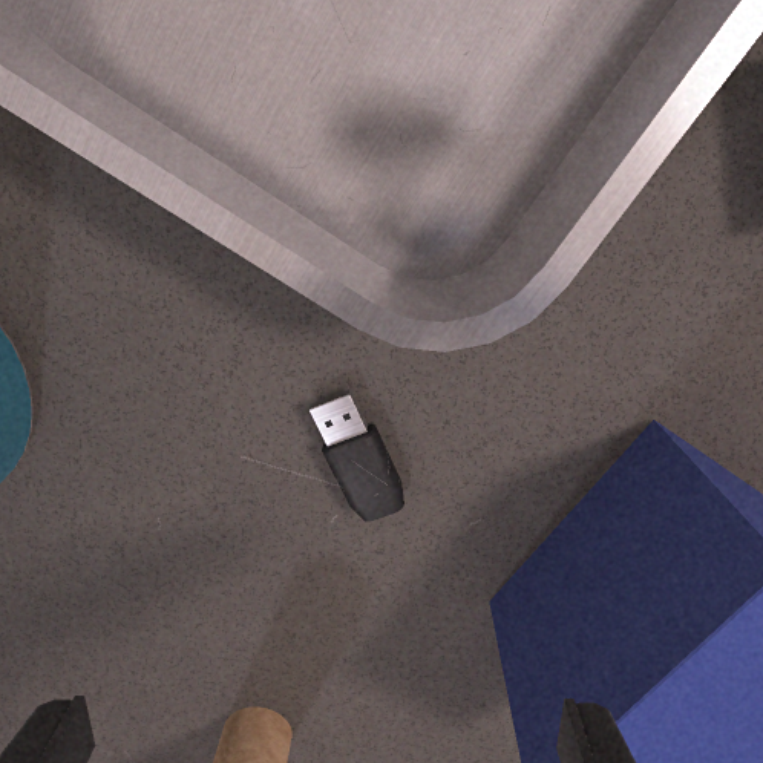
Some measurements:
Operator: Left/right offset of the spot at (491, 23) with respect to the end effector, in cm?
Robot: right: 3.2 centimetres
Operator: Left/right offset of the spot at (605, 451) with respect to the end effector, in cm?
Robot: right: 7.1 centimetres
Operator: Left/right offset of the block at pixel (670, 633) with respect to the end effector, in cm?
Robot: right: 6.6 centimetres
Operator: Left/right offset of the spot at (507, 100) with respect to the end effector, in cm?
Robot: right: 3.6 centimetres
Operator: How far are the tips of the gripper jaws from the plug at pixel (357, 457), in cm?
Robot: 8.4 centimetres
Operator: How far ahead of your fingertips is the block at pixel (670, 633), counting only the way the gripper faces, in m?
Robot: 0.034 metres
